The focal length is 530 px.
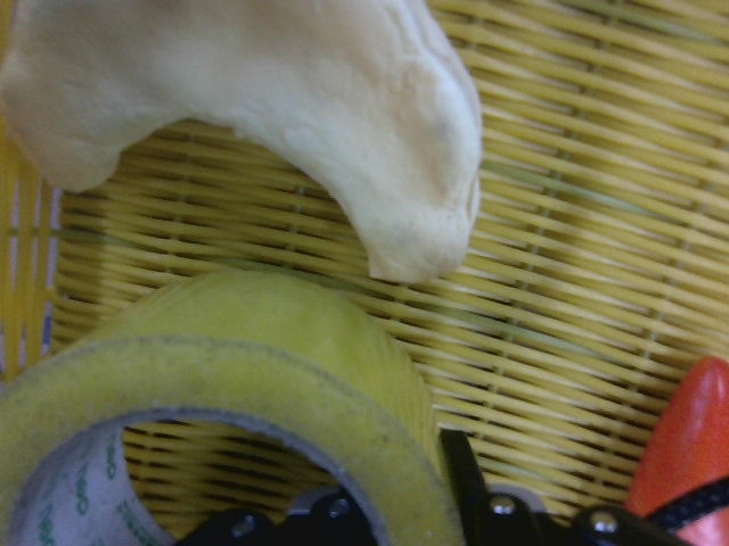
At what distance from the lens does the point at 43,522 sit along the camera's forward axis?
0.421 ft

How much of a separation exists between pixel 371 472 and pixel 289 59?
0.082 meters

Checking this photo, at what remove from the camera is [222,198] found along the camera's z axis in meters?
0.150

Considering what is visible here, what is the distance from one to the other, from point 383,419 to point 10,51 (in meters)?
0.111

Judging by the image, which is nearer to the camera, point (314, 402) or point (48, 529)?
point (314, 402)

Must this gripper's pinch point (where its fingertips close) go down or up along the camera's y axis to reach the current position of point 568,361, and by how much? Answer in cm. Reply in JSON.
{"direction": "up", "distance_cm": 3.2}

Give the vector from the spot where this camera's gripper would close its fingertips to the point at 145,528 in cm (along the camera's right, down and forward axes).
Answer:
(-8.4, 2.5, 1.2)

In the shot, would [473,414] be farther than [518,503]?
Yes

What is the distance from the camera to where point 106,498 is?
156mm

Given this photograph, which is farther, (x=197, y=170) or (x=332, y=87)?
(x=197, y=170)

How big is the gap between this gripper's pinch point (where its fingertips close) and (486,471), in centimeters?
2.8

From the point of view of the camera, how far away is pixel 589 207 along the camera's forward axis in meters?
0.144

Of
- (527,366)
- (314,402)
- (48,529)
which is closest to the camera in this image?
(314,402)

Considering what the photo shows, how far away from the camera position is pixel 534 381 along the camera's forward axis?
0.159 metres

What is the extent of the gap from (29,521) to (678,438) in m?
0.166

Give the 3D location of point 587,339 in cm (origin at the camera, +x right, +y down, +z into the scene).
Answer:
(6.4, 1.9, 15.4)

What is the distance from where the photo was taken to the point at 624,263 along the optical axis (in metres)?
0.147

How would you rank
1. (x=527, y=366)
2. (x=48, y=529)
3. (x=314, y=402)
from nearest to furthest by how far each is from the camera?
(x=314, y=402)
(x=48, y=529)
(x=527, y=366)

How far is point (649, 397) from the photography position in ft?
0.515

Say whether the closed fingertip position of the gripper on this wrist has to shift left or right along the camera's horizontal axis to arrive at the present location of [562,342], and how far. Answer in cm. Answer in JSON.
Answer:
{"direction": "right", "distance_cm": 4.5}

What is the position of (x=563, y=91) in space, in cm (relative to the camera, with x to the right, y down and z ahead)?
(5.1, -4.7, 13.6)

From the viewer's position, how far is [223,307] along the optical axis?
0.378 ft

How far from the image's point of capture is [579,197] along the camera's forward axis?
0.144 meters

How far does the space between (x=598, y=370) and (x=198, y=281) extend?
0.117m

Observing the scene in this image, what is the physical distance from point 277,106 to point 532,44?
0.070 meters

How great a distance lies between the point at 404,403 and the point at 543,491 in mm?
80

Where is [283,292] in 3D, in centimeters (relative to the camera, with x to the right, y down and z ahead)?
(-2.1, 0.5, 13.2)
